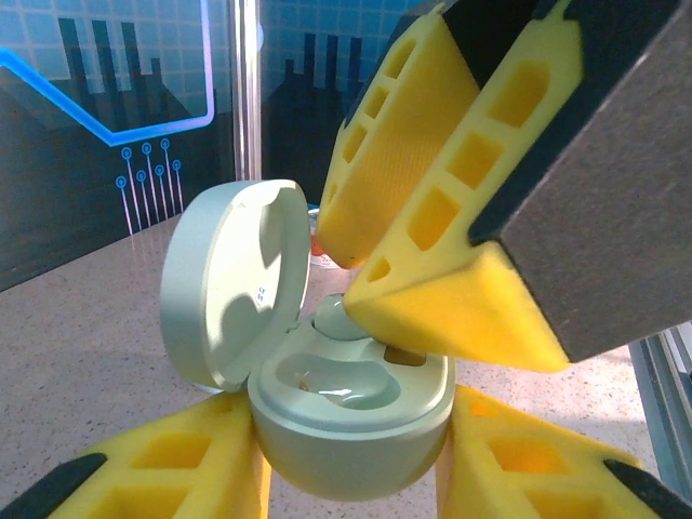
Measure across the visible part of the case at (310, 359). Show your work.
Physical size ≈ 6.0 cm
Endpoints: (183, 216), (416, 479)
Size in pixels = sqrt((416 - 183)^2 + (479 - 216)^2) = 351 px
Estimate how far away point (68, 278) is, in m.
0.537
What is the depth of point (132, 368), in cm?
40.9
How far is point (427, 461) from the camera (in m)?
0.072
